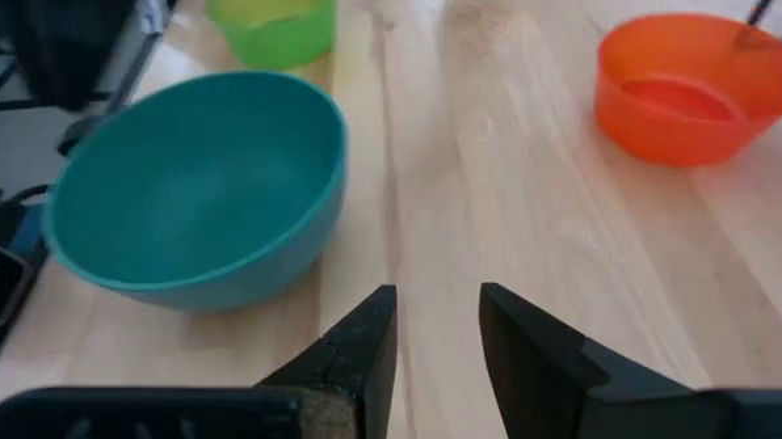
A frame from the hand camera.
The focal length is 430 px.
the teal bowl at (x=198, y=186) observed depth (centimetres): 27.0
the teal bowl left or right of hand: left
